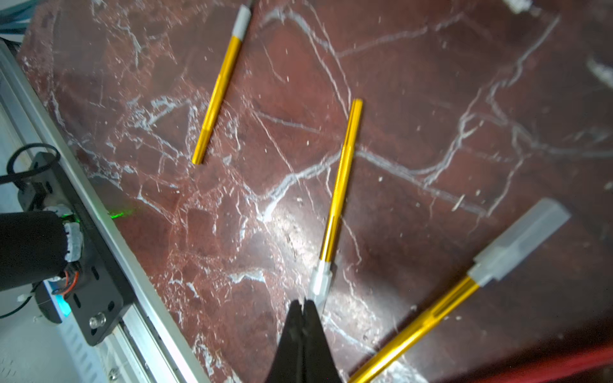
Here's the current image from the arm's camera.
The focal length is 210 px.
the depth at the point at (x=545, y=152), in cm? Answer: 10.5 centimetres
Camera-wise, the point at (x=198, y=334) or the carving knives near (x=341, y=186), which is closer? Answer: the carving knives near (x=341, y=186)
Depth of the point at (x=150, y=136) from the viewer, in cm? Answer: 19.6 centimetres
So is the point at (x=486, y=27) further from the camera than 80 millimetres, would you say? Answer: yes
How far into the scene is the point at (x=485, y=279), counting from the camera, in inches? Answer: 4.1 inches
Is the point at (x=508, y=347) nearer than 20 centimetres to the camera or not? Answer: yes
